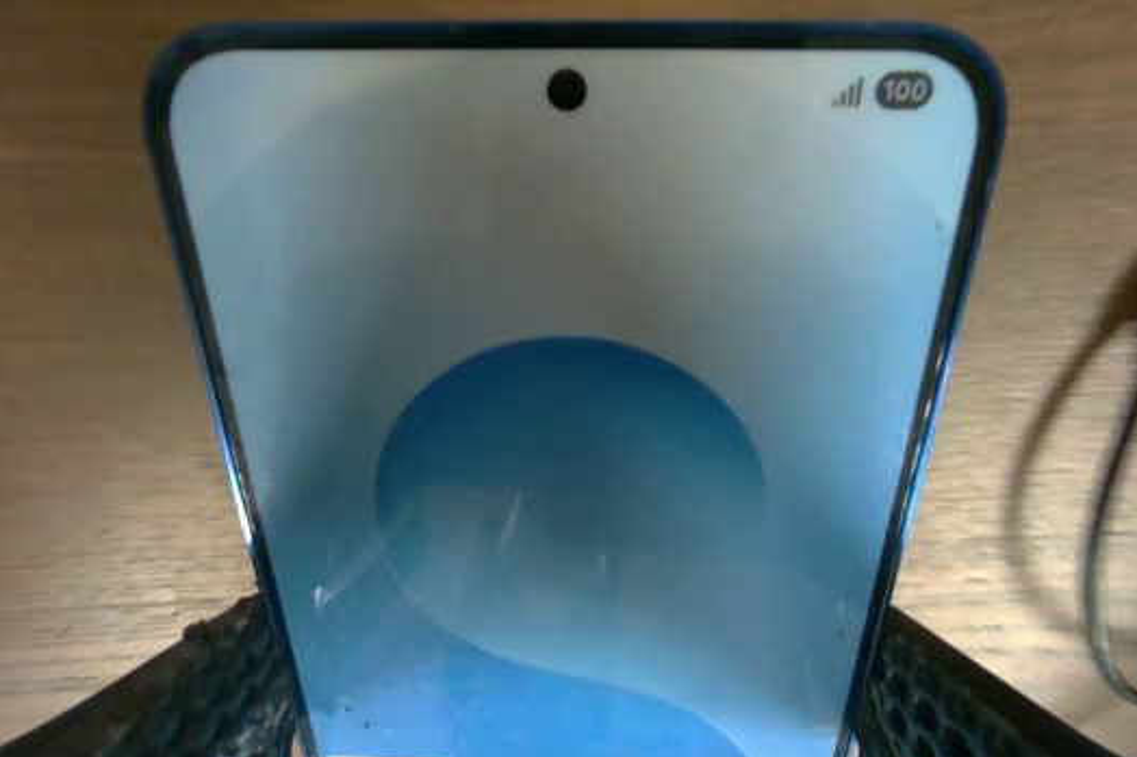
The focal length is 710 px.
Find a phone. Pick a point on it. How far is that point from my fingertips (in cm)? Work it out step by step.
Where the fingertips would meet: pixel (582, 640), depth ≈ 9.5 cm
Phone: pixel (576, 248), depth ≈ 6.6 cm
Forward = object depth − fingertip depth = 6.6 − 9.5 = -2.9 cm
Right of the fingertips ≈ 0.0 cm
Down from the fingertips ≈ -4.7 cm
Distance = √(forward² + right² + down²) = √((-2.9)² + 0.0² + (-4.7)²) = 5.5 cm
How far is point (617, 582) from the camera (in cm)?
8.2
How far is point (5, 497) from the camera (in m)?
0.202
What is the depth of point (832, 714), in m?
0.090
